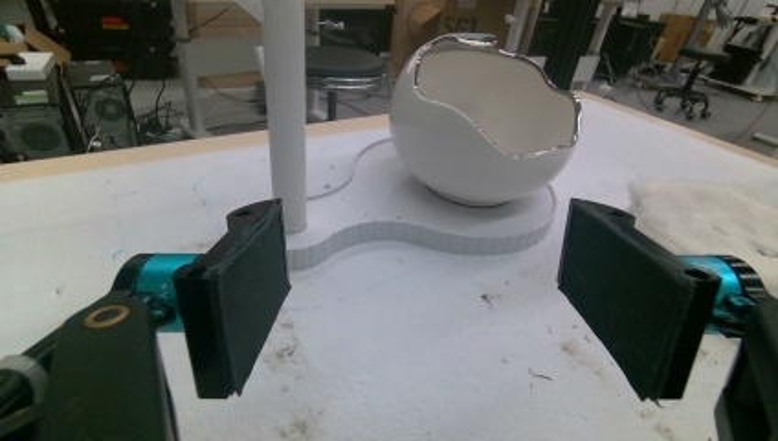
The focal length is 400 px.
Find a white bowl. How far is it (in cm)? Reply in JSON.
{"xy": [481, 151], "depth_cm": 24.4}
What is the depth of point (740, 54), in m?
3.345
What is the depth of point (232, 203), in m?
0.292
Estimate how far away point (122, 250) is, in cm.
23.9
